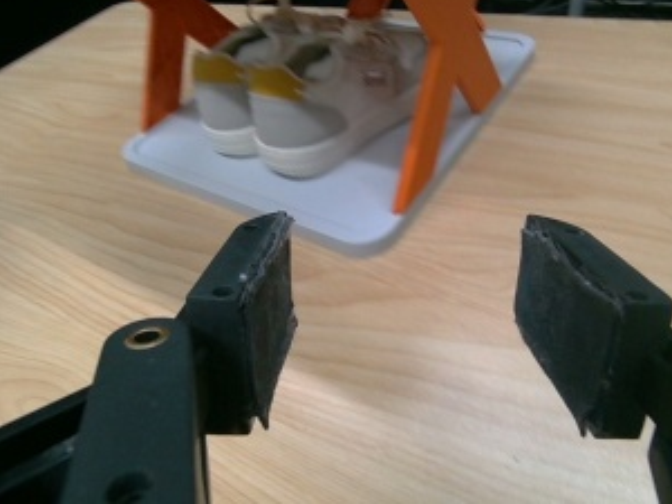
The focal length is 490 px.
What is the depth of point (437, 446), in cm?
19.5
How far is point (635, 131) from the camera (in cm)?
31.0
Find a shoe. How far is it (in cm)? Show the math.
Location: (330, 97)
Edges: (316, 43), (364, 141)
Apparent size = sqrt((364 - 316)^2 + (141 - 43)^2) = 109 px
True size ≈ 6.7 cm
Depth = focal length * true size / apparent size = 490 * 6.7 / 109 = 30.1 cm
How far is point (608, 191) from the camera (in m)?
0.277
